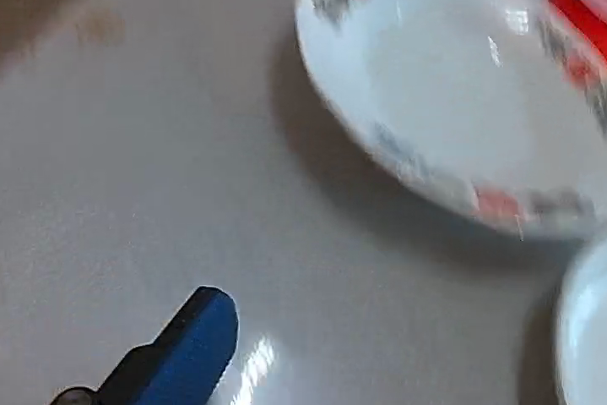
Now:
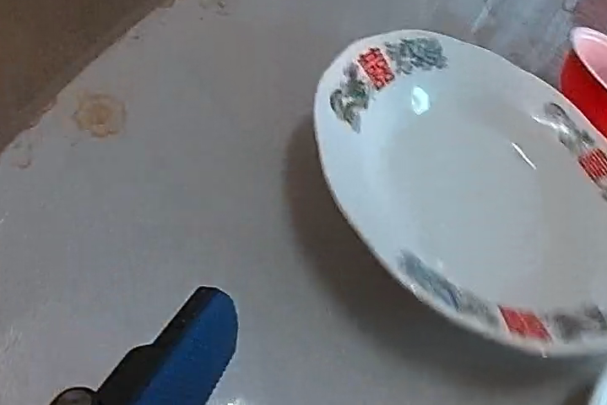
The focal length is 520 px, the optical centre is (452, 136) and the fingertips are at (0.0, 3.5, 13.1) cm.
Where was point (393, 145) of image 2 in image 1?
[374, 43]
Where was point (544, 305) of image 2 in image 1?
[519, 186]
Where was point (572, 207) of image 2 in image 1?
[556, 109]
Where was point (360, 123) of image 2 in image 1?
[340, 21]
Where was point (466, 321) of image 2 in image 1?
[438, 197]
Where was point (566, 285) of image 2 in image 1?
[546, 176]
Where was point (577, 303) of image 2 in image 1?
[554, 186]
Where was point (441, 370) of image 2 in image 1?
[415, 250]
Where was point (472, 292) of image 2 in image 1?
[444, 169]
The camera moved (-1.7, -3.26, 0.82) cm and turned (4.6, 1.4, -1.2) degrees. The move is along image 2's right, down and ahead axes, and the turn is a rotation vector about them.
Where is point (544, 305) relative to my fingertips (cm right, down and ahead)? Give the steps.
In image 1: (519, 186)
Lens distortion: too large to triangulate
Depth ≈ 23.9 cm
Right of the camera ≈ 4.5 cm
Down from the camera ≈ 8.1 cm
Offset = (right, down, depth) − fingertips = (4.5, 8.1, 23.9) − (0.0, 3.5, 13.1) = (4.5, 4.6, 10.8) cm
Would closing now pinch that exact spot? no
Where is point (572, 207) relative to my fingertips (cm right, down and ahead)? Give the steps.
In image 1: (556, 109)
Lens distortion: small
Without the rotation = (556, 109) rotated by (-4.6, -1.4, 1.2) degrees = (543, 153)
Parallax in y = 153 − 207 = -54 px
Pixels from centre = 153 − 136 = 17 px
Depth = (focal length × move down − pixels from centre × move ahead) ÷ parallax = (520 × (-3.26) − 17 × 0.82) ÷ (-54) = (-1695.2 − 13.94) ÷ (-54) = -1709.14 ÷ (-54) = 31.7 cm
Right of the camera ≈ 7.5 cm
Down from the camera ≈ 4.4 cm
Offset = (right, down, depth) − fingertips = (7.5, 4.4, 31.7) − (0.0, 3.5, 13.1) = (7.5, 0.9, 18.6) cm
Would closing now pinch that exact spot? no
